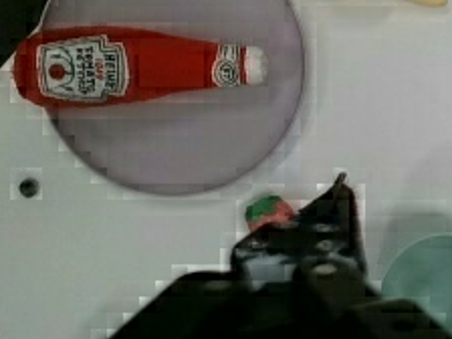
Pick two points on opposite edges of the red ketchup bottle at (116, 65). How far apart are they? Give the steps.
Actual size ≈ 21.0 cm
Endpoints: (12, 70), (264, 58)
Apparent size = √((264 - 12)² + (70 - 58)²) = 252 px
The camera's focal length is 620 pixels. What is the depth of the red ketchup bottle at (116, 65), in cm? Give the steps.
Distance from the camera = focal length × actual size / apparent size = 620 × 21.0 / 252 = 51.7 cm
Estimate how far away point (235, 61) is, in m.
0.547
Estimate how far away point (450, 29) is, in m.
0.607
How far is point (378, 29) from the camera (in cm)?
60.4
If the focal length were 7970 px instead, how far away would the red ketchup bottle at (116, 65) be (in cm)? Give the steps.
Distance from the camera = focal length × actual size / apparent size = 7970 × 21.0 / 252 = 664.2 cm
